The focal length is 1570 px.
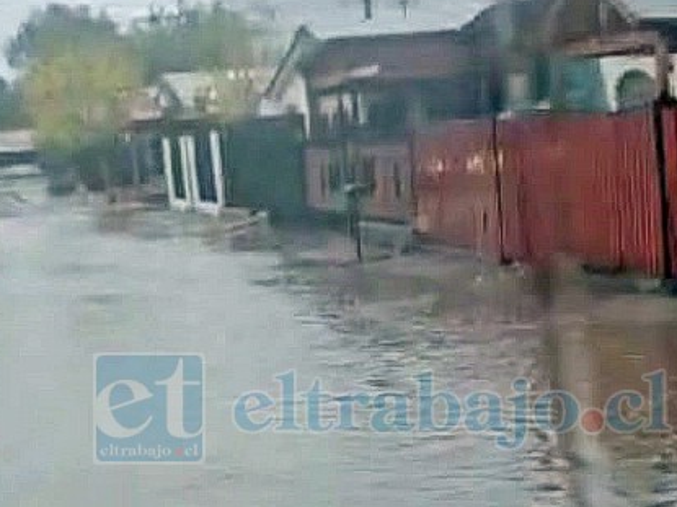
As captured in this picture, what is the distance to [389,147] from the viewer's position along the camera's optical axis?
2604 cm

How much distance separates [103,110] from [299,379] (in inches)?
2327

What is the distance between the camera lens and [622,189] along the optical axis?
1609 cm

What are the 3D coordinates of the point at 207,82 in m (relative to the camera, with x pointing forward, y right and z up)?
(62.31, -5.17, 6.79)

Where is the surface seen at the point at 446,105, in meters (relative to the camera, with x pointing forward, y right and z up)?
(33.54, 2.31, 3.18)

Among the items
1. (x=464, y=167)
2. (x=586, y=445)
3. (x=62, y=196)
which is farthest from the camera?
(x=62, y=196)

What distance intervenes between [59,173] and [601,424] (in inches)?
2520

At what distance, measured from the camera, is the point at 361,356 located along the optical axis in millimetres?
13151

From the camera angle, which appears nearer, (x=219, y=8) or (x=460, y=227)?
(x=460, y=227)

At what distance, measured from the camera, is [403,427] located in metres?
10.0

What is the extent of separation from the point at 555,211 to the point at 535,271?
0.80m

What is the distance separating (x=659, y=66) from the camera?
18088 millimetres

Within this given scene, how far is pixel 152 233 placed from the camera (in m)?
33.2

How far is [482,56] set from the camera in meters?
30.4

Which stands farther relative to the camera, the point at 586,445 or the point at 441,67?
the point at 441,67

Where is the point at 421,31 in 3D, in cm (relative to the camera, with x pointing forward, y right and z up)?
(3420, 182, 485)

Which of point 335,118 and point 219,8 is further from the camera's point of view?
point 219,8

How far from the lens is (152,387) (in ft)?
41.4

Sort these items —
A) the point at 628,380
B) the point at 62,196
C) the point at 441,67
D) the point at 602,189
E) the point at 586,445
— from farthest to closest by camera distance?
the point at 62,196
the point at 441,67
the point at 602,189
the point at 628,380
the point at 586,445

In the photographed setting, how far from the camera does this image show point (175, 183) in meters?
46.7

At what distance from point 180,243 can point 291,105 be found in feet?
53.6

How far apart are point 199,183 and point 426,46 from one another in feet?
32.8

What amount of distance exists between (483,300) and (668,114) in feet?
9.06
